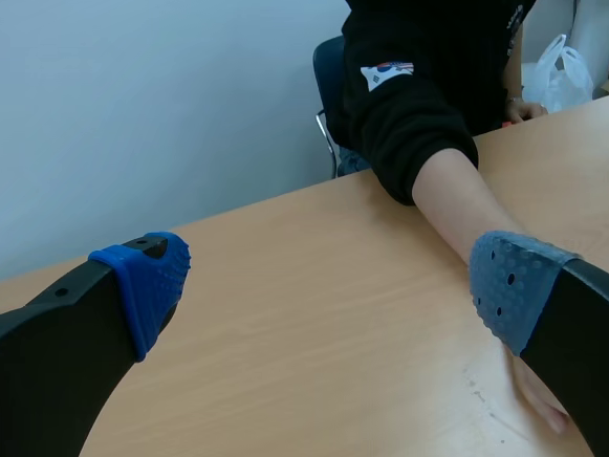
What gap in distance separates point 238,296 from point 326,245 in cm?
12.7

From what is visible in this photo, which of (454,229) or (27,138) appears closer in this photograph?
(454,229)

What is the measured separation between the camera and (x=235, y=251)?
0.556 metres

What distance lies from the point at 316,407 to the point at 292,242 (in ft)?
0.771

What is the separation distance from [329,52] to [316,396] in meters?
0.856

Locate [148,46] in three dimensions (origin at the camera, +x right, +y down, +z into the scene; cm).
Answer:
(-31.4, -36.7, 81.9)

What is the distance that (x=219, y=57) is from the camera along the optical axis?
2.983ft

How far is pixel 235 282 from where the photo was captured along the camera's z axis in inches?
19.81

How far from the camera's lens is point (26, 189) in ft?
2.614

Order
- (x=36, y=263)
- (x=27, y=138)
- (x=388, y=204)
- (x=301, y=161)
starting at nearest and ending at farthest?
1. (x=388, y=204)
2. (x=27, y=138)
3. (x=36, y=263)
4. (x=301, y=161)

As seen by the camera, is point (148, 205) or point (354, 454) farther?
point (148, 205)

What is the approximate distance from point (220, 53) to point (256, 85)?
11.5 cm

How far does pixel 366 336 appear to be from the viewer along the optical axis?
0.400 meters

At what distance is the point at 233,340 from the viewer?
429 millimetres

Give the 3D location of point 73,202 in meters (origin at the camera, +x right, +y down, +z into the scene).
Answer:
(-0.485, -0.054, 0.852)

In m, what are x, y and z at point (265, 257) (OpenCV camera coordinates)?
(-0.050, 0.037, 0.529)

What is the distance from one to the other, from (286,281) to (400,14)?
42.2cm

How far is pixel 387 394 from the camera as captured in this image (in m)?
0.348

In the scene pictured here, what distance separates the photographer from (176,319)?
1.550 ft

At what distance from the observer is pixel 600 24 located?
1979mm

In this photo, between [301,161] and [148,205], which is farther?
[301,161]

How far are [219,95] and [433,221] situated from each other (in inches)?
25.65

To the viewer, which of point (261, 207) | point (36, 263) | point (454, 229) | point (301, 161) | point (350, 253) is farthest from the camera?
point (301, 161)
